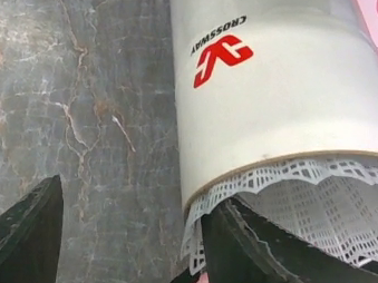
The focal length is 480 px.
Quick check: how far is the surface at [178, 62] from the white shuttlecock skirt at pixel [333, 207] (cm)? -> around 6.8 centimetres
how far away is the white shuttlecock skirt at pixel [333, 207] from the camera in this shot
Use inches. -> around 6.2 inches
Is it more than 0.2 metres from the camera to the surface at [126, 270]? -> yes
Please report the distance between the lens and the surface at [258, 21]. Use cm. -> around 13.8 centimetres
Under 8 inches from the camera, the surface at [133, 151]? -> no
